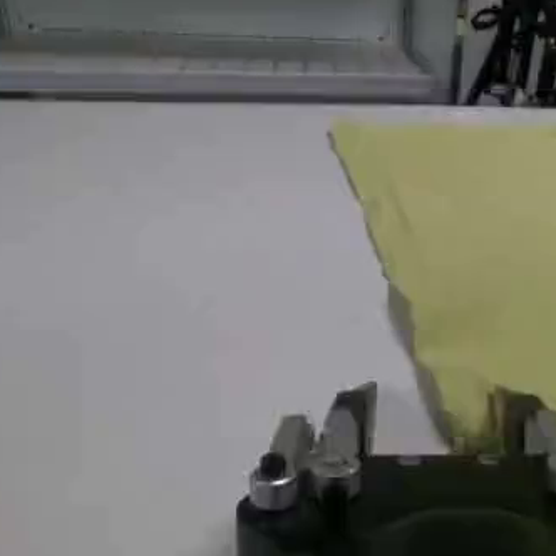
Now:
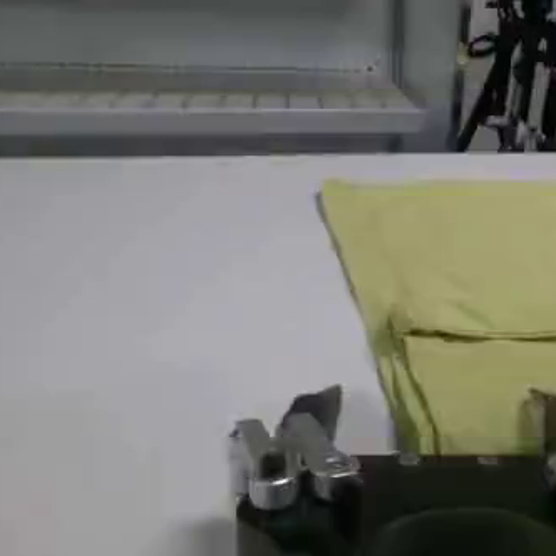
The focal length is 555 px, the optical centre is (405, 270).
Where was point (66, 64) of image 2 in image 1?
[104, 31]
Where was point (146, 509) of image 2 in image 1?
[223, 292]
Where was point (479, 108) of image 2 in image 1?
[483, 76]
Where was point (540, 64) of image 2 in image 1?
[537, 35]
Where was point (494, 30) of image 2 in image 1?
[498, 4]
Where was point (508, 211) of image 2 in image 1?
[482, 147]
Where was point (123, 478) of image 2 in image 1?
[206, 278]
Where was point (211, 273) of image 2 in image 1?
[252, 180]
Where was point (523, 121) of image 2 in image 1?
[521, 89]
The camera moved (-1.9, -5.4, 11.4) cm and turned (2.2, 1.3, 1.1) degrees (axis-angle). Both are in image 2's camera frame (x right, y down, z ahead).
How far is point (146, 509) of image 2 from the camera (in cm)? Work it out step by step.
Same point in image 1: (223, 292)
Lens distortion: small
Without the rotation = (223, 292) rotated by (-2.2, -1.3, -1.1) degrees = (209, 317)
Shift in y = 317 - 509 = -192 px
Pixels from centre = 317 - 270 = 47 px
Depth = (focal length * move down - pixels from centre * move ahead) / shift = (555 * (-5.4) - 47 * 11.4) / (-192) = (-2997 - 535.8) / (-192) = -3532.8 / (-192) = 18.4 cm
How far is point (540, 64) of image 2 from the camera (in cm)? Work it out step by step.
Same point in image 1: (537, 35)
Lens distortion: small
Without the rotation = (537, 35) rotated by (-2.2, -1.3, -1.1) degrees = (518, 59)
Shift in x = 518 - 540 = -22 px
Pixels from centre = 518 - 405 = 113 px
Depth = (focal length * move right - pixels from centre * move ahead) / shift = (555 * (-1.9) - 113 * 11.4) / (-22) = (-1054.5 - 1288.2) / (-22) = -2342.7 / (-22) = 106.5 cm
